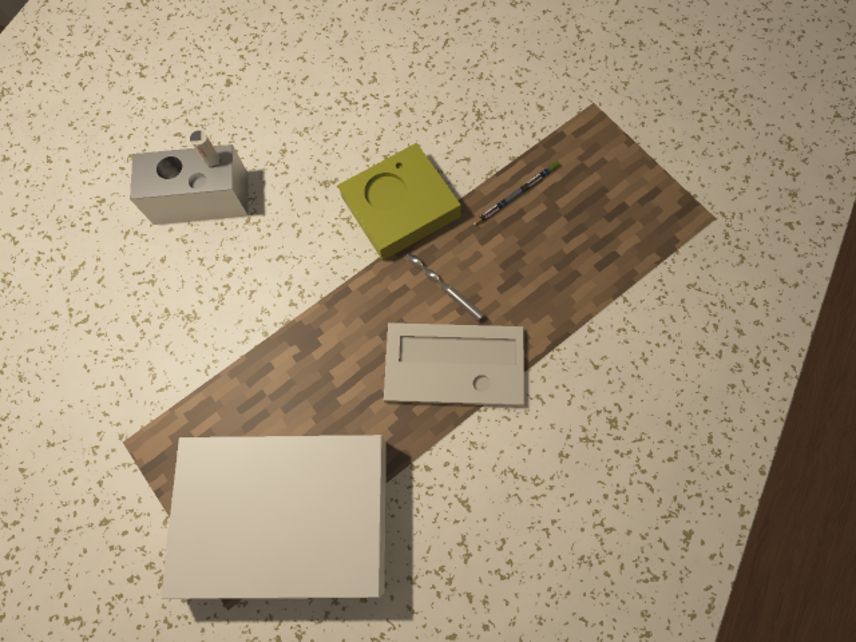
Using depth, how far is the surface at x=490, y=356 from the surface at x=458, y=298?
roughly 73 mm

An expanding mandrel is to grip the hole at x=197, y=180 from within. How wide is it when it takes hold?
roughly 20 mm

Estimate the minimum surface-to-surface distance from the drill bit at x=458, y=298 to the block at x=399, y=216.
roughly 11 mm

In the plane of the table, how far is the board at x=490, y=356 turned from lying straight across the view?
roughly 2 degrees

